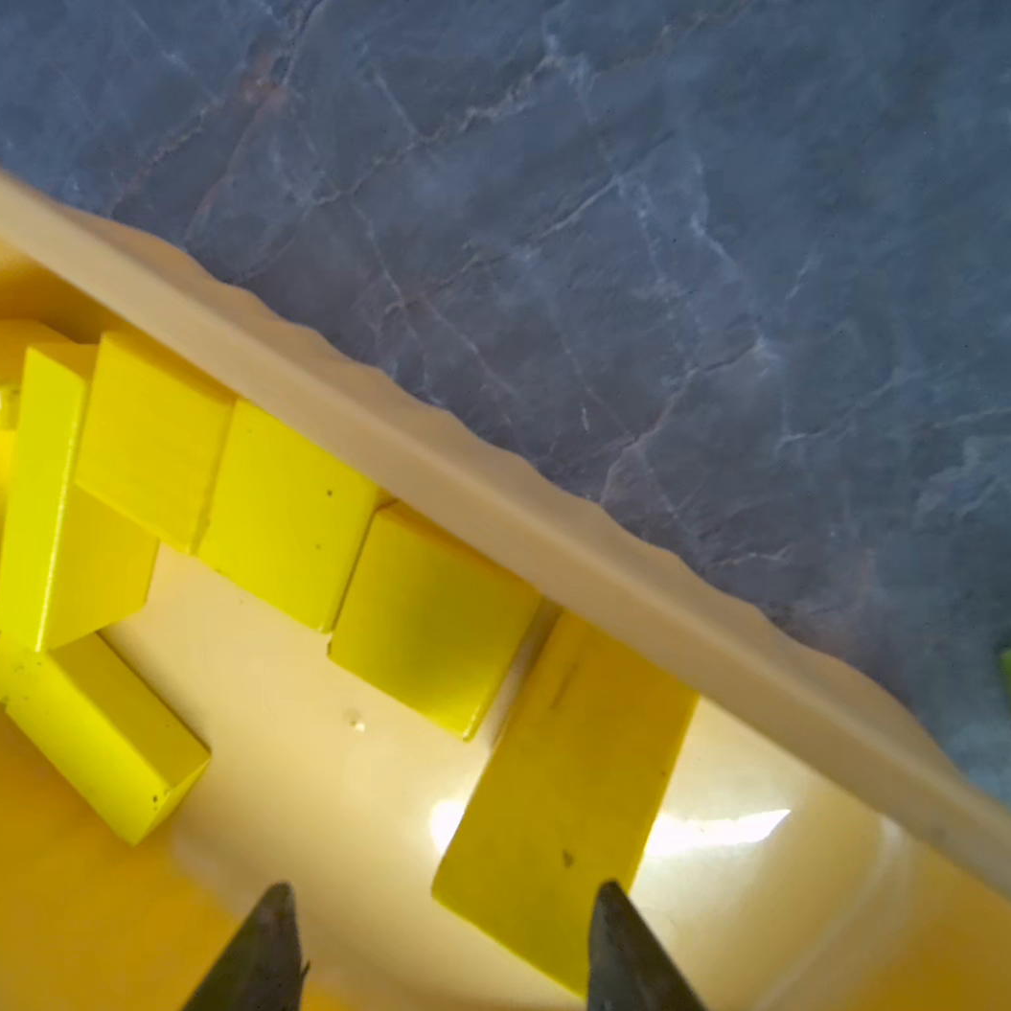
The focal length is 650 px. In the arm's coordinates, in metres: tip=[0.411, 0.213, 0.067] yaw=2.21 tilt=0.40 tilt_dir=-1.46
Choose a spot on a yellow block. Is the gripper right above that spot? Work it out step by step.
Yellow block: pixel (562, 808)
Going straight down, the gripper lands at: (470, 859)
Error right in the image: about 0.013 m
Error up in the image: about 0.008 m
Image right, in the arm's axes = (cos(yaw), sin(yaw)) = (cos(2.21), sin(2.21)) = (-0.597, 0.803)
Image up, in the arm's axes = (-sin(yaw), cos(yaw)) = (-0.803, -0.597)
Move = error right * image right + error up * image up = 0.013 * (-0.597, 0.803) + 0.008 * (-0.803, -0.597) = (-0.014, 0.006) m
Goal = tip + move = (0.411, 0.213) + (-0.014, 0.006) = (0.397, 0.219) m
Distance to move = sqrt((-0.014)^2 + 0.006^2) = 0.015 m
Lined up (within 0.02 m)? 0.015 < 0.02, so yes
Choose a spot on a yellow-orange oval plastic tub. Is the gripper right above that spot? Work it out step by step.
Yellow-orange oval plastic tub: pixel (946, 988)
Going straight down, the gripper lands at: (470, 859)
Error right in the image: about 0.077 m
Error up in the image: about -0.021 m
Image right, in the arm's axes = (cos(yaw), sin(yaw)) = (cos(2.21), sin(2.21)) = (-0.597, 0.803)
Image up, in the arm's axes = (-sin(yaw), cos(yaw)) = (-0.803, -0.597)
Move = error right * image right + error up * image up = 0.077 * (-0.597, 0.803) + (-0.021) * (-0.803, -0.597) = (-0.029, 0.074) m
Goal = tip + move = (0.411, 0.213) + (-0.029, 0.074) = (0.382, 0.287) m
Distance to move = sqrt((-0.029)^2 + 0.074^2) = 0.079 m
Lined up (within 0.02 m)? 0.079 >= 0.02, so no
